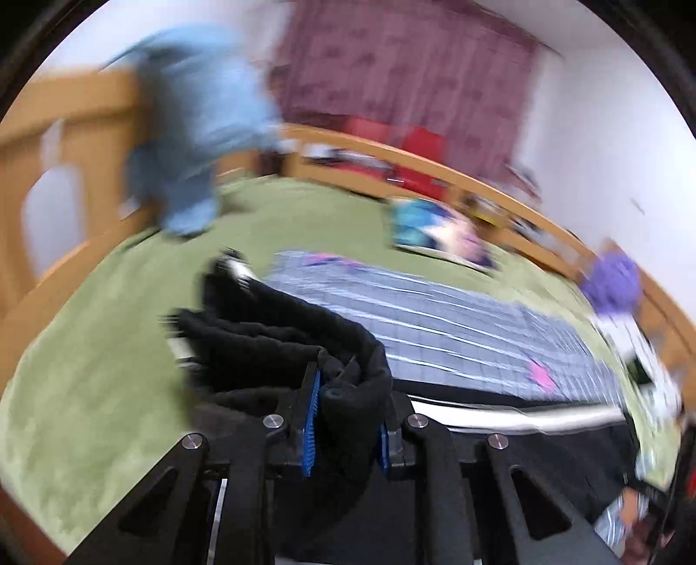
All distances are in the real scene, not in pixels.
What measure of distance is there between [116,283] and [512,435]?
0.67 m

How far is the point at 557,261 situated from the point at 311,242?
1325 millimetres

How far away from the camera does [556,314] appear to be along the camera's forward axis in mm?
720

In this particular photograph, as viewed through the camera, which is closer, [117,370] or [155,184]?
[117,370]

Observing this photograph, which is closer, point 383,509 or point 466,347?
point 383,509

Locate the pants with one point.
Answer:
[270,343]

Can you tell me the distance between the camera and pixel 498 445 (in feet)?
0.20

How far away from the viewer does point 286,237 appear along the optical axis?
0.63 m

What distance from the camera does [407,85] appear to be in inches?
65.33

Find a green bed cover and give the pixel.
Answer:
(87, 347)

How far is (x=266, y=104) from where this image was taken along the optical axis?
51.6cm

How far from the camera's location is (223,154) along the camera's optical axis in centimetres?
49.4

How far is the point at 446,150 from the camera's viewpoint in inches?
78.60

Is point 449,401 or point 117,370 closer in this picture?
point 117,370

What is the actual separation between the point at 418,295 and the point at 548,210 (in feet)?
6.85

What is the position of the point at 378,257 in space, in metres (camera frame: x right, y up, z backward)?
(0.087, 0.112, -0.667)

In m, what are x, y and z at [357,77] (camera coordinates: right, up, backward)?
(0.119, 1.875, -1.653)

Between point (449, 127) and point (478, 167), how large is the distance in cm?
48.4

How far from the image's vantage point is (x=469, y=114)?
1.76 metres
